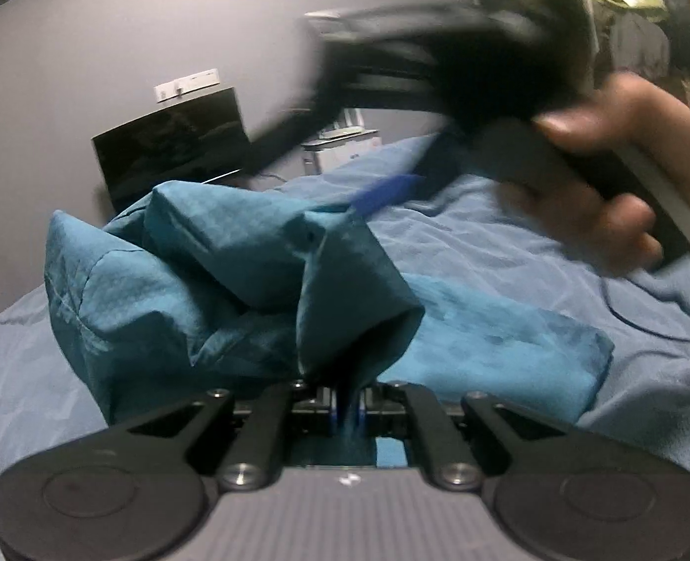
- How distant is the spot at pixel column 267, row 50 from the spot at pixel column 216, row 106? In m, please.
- 0.51 m
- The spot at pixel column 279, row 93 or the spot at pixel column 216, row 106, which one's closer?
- The spot at pixel column 216, row 106
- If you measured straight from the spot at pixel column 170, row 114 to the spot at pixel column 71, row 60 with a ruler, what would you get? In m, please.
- 0.81 m
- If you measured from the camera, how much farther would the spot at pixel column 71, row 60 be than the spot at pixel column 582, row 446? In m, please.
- 1.33 m
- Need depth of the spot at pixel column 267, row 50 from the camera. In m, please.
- 1.86 m
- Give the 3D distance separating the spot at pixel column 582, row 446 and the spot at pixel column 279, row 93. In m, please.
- 2.27 m
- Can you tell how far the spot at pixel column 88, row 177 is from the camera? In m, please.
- 1.69 m
